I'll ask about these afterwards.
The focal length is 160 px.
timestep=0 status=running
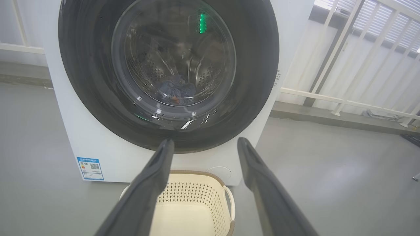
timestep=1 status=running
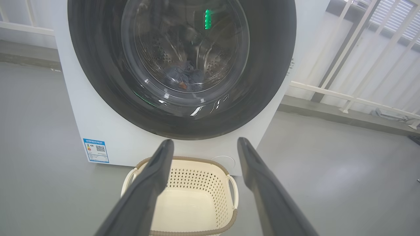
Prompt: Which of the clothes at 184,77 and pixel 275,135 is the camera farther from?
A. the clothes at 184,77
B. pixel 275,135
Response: B

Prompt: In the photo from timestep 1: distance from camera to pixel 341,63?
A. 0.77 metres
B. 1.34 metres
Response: B

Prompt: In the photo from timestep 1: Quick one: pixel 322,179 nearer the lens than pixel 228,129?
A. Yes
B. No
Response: B

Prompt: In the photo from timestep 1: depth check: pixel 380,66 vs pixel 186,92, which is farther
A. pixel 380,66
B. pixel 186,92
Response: A

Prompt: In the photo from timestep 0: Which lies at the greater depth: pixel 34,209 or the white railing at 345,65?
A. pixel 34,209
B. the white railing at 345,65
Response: B

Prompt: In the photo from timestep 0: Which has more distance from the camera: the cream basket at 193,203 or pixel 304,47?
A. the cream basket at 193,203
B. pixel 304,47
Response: B

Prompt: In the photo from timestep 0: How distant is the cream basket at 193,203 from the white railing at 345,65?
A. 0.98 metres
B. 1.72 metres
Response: B

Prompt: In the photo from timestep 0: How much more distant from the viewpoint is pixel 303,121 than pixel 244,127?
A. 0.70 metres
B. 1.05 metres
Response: B

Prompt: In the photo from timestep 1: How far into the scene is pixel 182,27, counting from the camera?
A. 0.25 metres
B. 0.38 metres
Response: B

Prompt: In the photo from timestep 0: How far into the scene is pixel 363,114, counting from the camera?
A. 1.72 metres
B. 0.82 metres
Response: A

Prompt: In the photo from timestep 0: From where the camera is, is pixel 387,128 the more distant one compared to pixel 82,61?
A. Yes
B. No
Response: A

